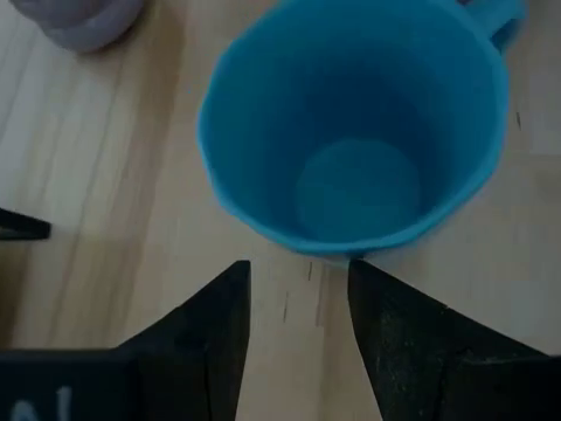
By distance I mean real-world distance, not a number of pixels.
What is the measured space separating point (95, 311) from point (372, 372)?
0.19 meters

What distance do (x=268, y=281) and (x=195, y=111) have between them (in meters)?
0.12

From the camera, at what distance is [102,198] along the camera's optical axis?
24.2 cm

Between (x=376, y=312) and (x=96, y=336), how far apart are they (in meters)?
0.19

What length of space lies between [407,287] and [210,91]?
0.271ft

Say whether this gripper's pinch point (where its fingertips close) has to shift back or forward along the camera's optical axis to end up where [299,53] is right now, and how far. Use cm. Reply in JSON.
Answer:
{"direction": "forward", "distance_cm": 2.9}

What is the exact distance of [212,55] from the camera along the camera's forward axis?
25.3cm

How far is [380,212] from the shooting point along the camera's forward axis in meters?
0.18

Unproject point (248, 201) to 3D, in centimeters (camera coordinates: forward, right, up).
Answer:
(13.0, -1.1, 0.3)

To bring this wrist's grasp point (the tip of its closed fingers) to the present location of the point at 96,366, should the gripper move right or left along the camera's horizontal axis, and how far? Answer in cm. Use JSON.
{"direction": "left", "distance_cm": 2.4}

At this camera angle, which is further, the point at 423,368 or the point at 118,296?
the point at 118,296

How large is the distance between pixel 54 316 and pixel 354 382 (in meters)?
0.18

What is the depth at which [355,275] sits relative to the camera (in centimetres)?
9.9

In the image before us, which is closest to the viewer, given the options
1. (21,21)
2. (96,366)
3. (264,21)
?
(96,366)

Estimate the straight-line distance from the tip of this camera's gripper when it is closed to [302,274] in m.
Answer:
0.09

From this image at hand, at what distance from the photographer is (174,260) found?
0.22 metres

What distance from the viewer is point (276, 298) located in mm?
198

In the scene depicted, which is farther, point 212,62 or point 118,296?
point 212,62

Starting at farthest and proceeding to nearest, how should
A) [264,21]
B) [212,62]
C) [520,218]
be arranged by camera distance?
[212,62] > [520,218] > [264,21]

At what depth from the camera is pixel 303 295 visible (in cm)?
19.5

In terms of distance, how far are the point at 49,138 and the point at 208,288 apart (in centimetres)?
24.8

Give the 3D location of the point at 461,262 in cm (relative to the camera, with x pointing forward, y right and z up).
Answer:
(18.2, 8.6, -2.5)

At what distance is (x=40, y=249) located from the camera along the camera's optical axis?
24.2 centimetres

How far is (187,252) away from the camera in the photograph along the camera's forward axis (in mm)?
217

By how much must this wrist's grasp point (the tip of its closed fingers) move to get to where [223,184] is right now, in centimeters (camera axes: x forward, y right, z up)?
(0.7, -2.5, 2.8)

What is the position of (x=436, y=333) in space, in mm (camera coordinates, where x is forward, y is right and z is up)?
(65, 27, -21)
